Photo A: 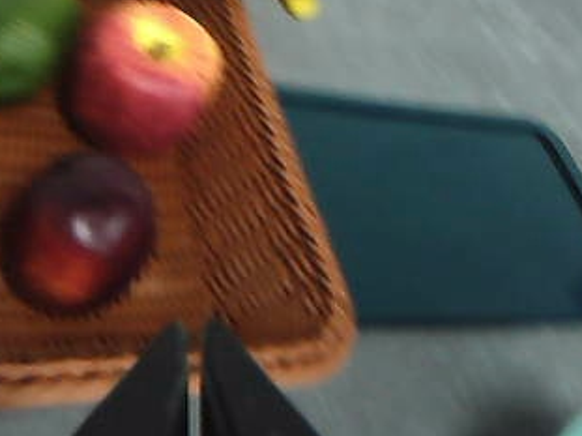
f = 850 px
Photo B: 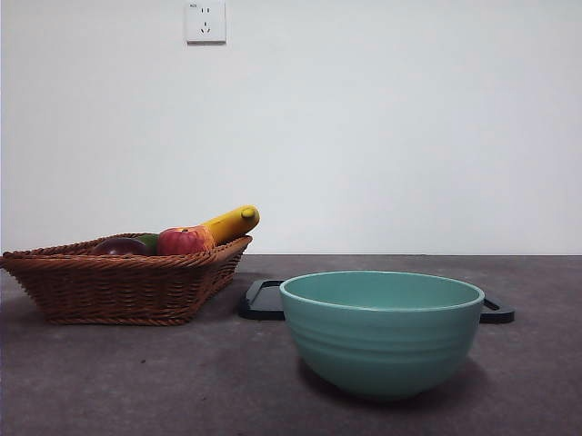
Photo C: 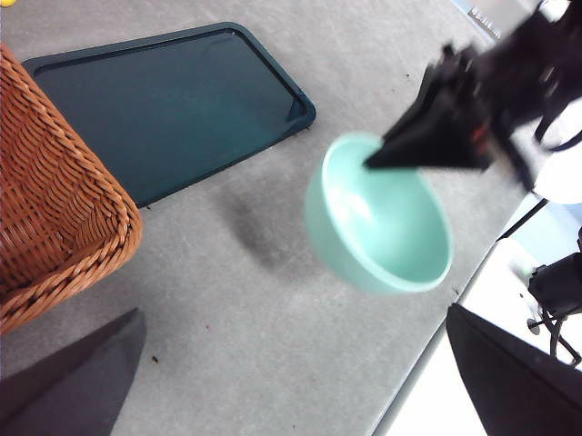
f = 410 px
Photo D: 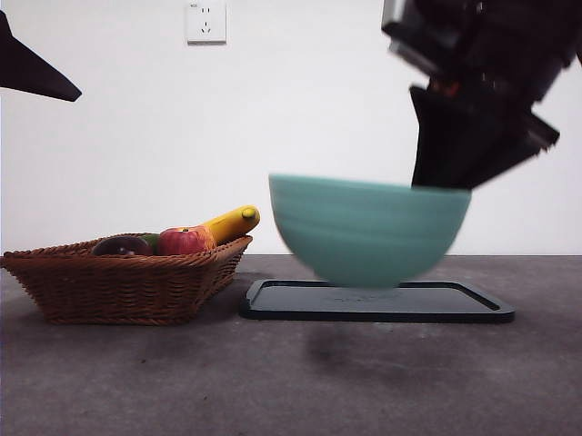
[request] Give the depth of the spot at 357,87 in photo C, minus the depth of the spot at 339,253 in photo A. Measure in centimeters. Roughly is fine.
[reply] 10 centimetres.
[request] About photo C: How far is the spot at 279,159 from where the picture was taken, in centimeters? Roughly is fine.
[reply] Approximately 44 centimetres.
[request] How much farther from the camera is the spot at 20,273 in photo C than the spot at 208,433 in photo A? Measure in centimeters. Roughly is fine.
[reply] 16 centimetres.
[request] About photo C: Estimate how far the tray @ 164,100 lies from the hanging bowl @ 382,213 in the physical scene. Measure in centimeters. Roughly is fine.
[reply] Approximately 24 centimetres.
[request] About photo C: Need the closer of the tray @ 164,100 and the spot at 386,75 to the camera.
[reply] The tray @ 164,100.
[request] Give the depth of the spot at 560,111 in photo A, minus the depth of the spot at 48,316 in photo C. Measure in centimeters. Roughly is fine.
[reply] 40 centimetres.
